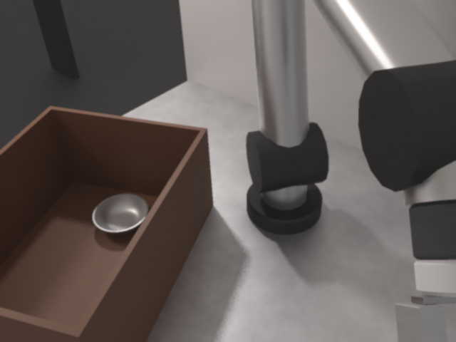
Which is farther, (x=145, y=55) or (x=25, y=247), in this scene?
(x=145, y=55)

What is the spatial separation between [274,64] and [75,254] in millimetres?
451

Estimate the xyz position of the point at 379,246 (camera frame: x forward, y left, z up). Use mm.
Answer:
(809, -250, -126)

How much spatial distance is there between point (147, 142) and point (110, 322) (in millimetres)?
357

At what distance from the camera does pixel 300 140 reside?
2.520ft

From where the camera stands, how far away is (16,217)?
824mm

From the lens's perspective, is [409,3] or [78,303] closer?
[409,3]

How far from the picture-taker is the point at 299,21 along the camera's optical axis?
2.299 feet

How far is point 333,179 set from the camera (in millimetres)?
948

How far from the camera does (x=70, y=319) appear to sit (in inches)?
28.30

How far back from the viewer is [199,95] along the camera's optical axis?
1226mm

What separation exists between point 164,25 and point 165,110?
230.6 cm

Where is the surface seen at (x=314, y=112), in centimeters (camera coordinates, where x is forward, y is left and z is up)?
(106.0, -18.8, 12.6)

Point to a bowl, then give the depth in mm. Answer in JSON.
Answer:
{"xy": [120, 214], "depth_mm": 887}

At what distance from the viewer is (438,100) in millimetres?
364

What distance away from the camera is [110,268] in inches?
31.16

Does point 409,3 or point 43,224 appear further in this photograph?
point 43,224

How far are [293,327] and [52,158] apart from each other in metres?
0.521
